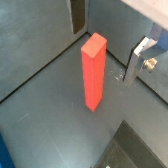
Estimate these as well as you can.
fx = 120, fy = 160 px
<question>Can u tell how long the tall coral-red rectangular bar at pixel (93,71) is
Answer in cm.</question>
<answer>15.0 cm.</answer>
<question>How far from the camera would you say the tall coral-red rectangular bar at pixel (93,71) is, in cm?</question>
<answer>19.7 cm.</answer>
